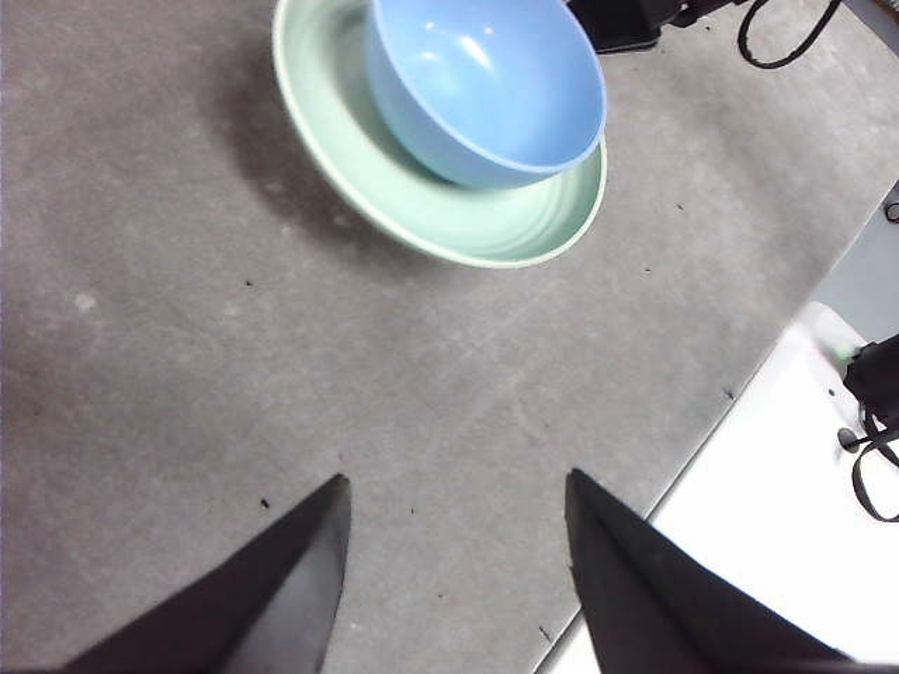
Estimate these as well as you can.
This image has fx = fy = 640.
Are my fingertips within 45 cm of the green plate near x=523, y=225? yes
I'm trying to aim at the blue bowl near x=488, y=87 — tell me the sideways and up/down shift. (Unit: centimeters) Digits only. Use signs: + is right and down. [1.8, -7.8]
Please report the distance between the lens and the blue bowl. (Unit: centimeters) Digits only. 43.5
